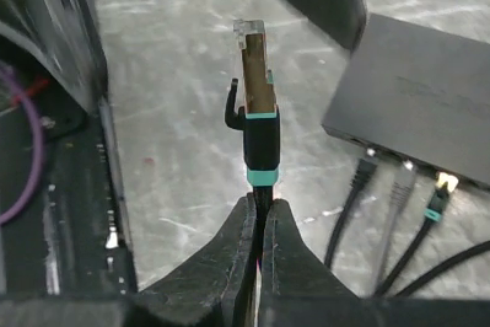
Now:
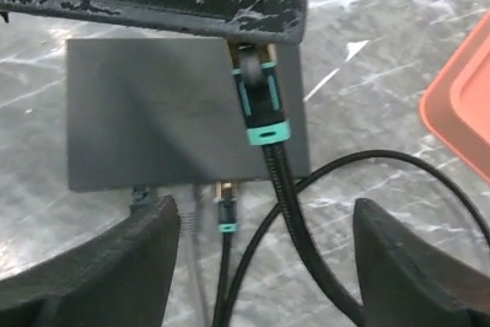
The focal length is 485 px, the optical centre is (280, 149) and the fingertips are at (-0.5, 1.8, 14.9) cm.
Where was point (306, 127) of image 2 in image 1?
out of view
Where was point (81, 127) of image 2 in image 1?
[350, 84]
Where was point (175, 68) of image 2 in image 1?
[447, 60]
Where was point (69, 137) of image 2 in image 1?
[338, 88]
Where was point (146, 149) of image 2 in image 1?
[391, 118]
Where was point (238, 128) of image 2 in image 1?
[483, 132]
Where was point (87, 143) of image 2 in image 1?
[349, 97]
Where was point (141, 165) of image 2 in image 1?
[381, 129]
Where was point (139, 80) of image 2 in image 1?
[412, 61]
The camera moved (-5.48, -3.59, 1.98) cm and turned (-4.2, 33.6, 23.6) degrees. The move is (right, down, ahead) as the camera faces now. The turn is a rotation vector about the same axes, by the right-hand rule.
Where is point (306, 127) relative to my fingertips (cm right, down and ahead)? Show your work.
Match in image 1: out of view, so can't triangulate
Estimated depth ≈ 33.9 cm
Right of the camera = (x − centre x) × depth ÷ focal length = (306 − 280) × 33.9 ÷ 485 = 1.8 cm
Down from the camera = (y − centre y) × depth ÷ focal length = (127 − 149) × 33.9 ÷ 485 = -1.5 cm
From the fingertips = (right, down, depth) − fingertips = (1.8, -1.5, 33.9) − (-0.5, 1.8, 14.9) = (2.3, -3.3, 19.0) cm
Between the fingers? no
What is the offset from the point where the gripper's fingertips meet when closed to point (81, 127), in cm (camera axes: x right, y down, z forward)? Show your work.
Match in image 1: (350, 84)
Lens distortion: small
Corrected for the turn = (350, 84) rotated by (4.2, -33.6, -23.6) degrees = (11, 77)
Disparity in x = 11 − 81 = -70 px
Pixels from centre = 11 − 280 = -269 px
Depth = (focal length × move right − pixels from centre × move ahead) ÷ disparity = (485 × (-5.48) − (-269) × 1.98) ÷ (-70) = (-2657.8 − (-532.62)) ÷ (-70) = -2125.18 ÷ (-70) = 30.4 cm
Right of the camera = (x − centre x) × depth ÷ focal length = (81 − 280) × 30.4 ÷ 485 = -12.5 cm
Down from the camera = (y − centre y) × depth ÷ focal length = (127 − 149) × 30.4 ÷ 485 = -1.4 cm
From the fingertips = (right, down, depth) − fingertips = (-12.5, -1.4, 30.4) − (-0.5, 1.8, 14.9) = (-12.0, -3.2, 15.5) cm
Between the fingers? no
